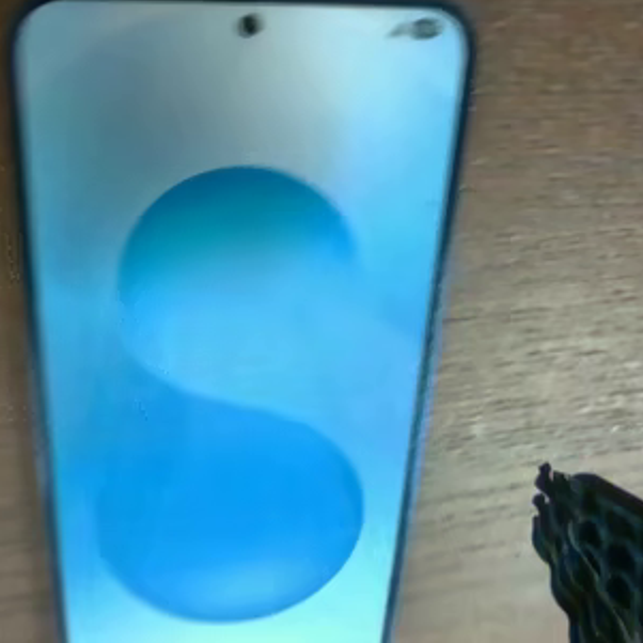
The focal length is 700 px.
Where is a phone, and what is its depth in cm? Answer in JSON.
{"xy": [240, 122], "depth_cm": 11.8}
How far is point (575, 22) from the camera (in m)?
0.13
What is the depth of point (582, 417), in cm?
15.8
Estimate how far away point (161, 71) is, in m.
0.11
